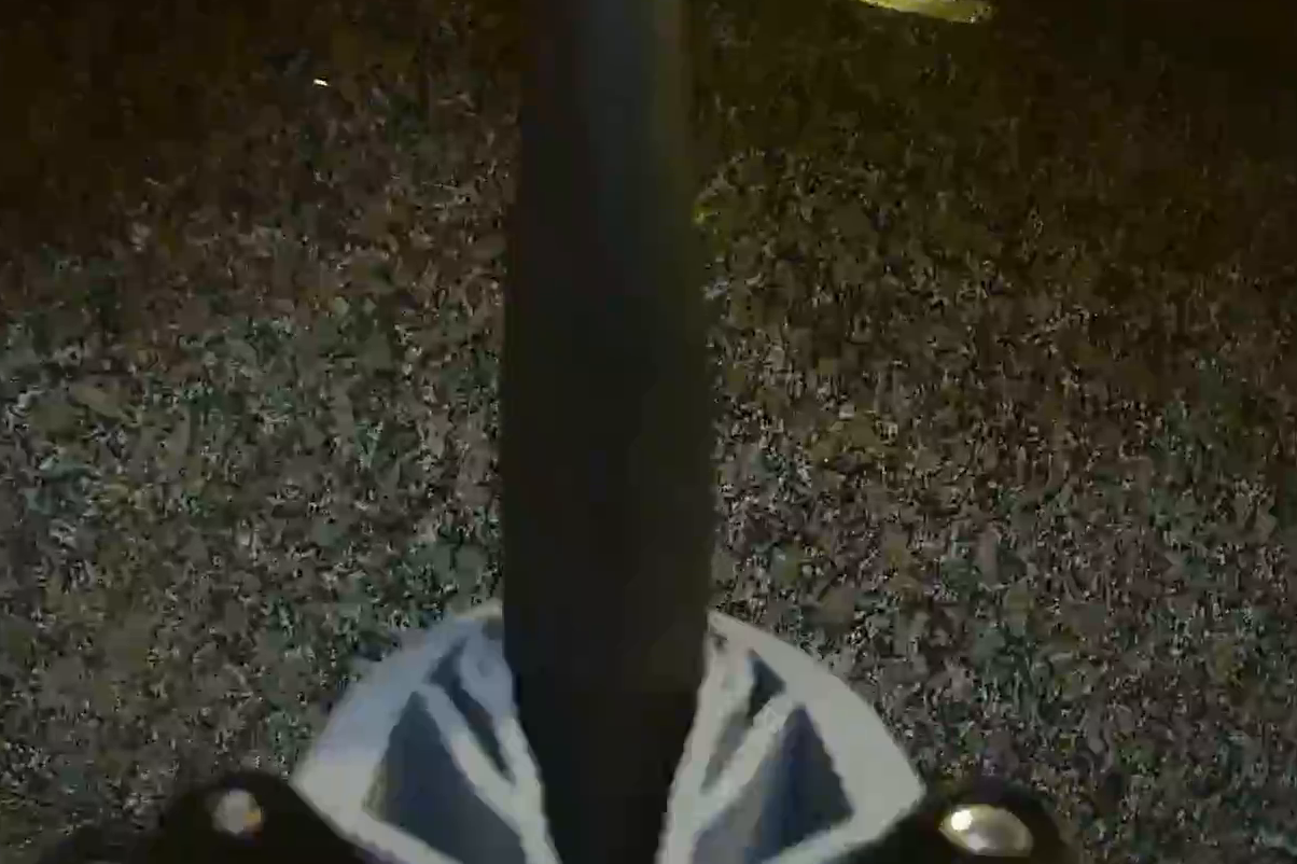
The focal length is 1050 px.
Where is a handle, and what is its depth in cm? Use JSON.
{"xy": [609, 363], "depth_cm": 9.7}
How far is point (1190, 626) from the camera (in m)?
0.560
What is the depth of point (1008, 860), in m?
0.072
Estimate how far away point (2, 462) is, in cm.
51.7
